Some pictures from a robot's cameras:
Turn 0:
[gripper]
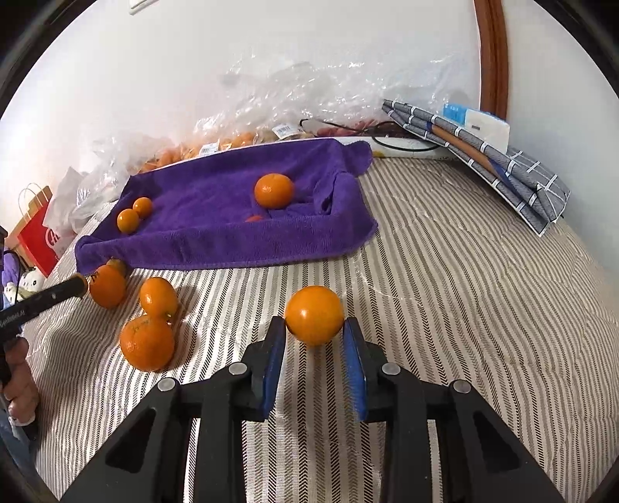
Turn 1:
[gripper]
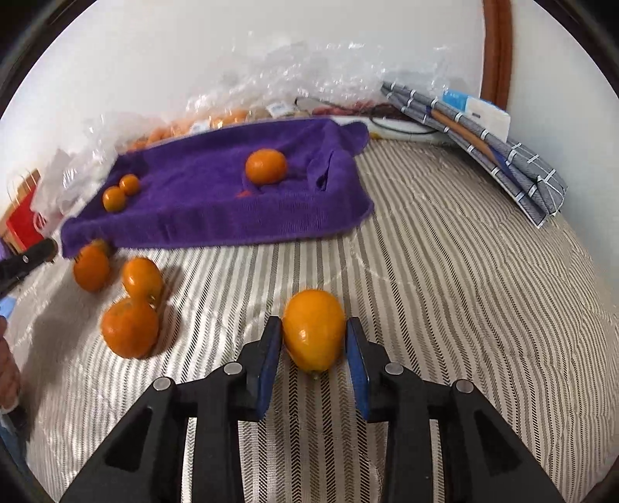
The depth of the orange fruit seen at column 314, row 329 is 10.2 cm.
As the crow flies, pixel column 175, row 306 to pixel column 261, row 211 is 9.0 cm.
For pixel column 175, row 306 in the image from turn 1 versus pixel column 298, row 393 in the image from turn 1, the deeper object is pixel column 175, row 306 in the image from turn 1.
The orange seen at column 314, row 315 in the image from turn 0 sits 10.7 cm from the camera.
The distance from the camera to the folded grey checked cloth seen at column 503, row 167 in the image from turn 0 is 19.5 cm.
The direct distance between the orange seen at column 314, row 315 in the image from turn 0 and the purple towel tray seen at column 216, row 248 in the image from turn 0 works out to 11.5 cm.
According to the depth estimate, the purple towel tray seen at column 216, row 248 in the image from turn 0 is 18.2 cm from the camera.
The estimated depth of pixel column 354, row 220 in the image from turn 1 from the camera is 17.9 cm.
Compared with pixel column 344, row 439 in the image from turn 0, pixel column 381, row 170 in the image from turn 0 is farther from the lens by 20.6 cm.
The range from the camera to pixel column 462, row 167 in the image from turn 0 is 30.7 cm.
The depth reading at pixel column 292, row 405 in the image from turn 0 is 11.1 cm.
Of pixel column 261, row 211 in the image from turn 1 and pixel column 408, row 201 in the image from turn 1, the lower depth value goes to pixel column 261, row 211 in the image from turn 1.
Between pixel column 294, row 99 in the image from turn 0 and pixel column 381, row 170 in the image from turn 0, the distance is 23.7 cm.
